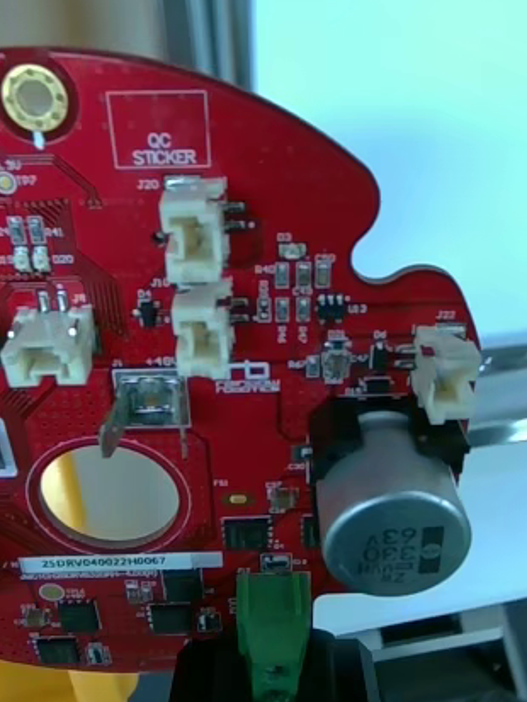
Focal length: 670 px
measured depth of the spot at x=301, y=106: 21.8 cm
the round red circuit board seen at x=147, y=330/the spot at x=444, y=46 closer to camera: the round red circuit board seen at x=147, y=330
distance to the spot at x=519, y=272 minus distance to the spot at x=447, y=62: 4.4 cm
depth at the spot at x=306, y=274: 8.4 cm
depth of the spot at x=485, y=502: 32.5 cm
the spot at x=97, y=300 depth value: 8.5 cm
